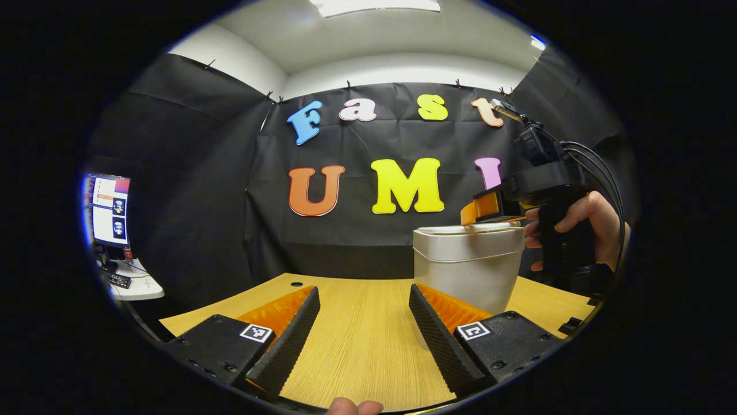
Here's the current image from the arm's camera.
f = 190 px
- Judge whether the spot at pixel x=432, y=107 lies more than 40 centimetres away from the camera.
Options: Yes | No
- Yes
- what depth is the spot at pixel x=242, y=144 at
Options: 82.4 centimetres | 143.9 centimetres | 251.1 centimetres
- 82.4 centimetres
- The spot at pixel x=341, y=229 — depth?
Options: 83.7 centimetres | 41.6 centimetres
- 83.7 centimetres
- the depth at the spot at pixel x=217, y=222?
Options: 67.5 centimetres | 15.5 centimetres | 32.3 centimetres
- 67.5 centimetres
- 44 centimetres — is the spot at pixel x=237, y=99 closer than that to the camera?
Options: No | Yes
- No
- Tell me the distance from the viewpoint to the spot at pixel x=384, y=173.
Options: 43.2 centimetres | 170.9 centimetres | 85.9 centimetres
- 85.9 centimetres
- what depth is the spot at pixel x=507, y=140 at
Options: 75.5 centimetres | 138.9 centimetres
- 75.5 centimetres
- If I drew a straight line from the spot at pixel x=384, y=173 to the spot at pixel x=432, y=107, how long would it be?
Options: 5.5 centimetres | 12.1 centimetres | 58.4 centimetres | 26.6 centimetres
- 58.4 centimetres
